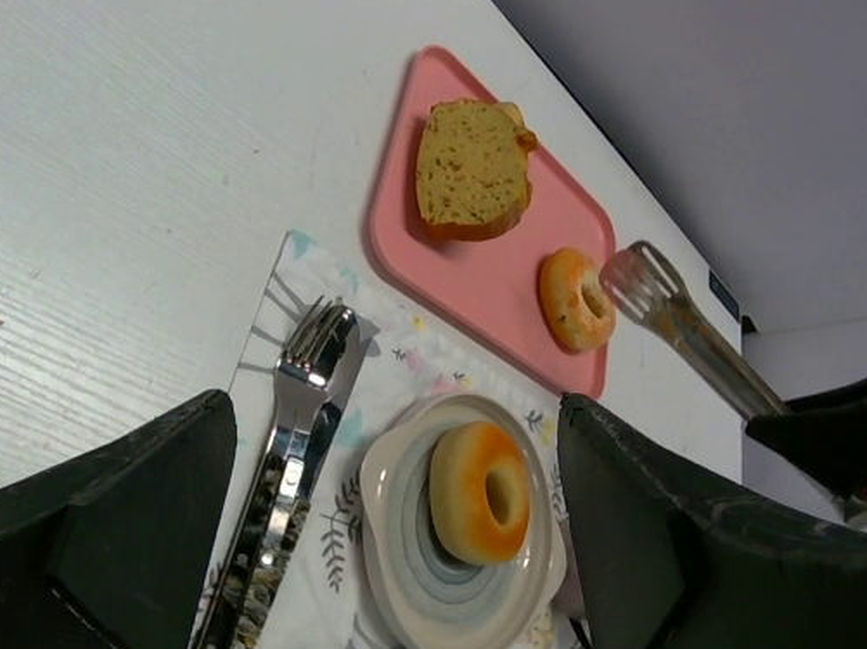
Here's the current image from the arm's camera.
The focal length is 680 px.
Q: sideways move needed to align with the plate near (455, 611)? Reply in plain English.
A: Roughly 3.1 centimetres to the right.
Q: is the tray near (478, 282) left of the jaws
A: No.
Q: how far is the hand from the bread near (475, 144) at the finger tips
Reply in plain English.
A: The bread near (475, 144) is 39.7 centimetres away.
Q: How far must I push the gripper forward so the fingertips line up with the plate near (455, 611)? Reply in plain English.
A: 6.4 centimetres along the approach axis.
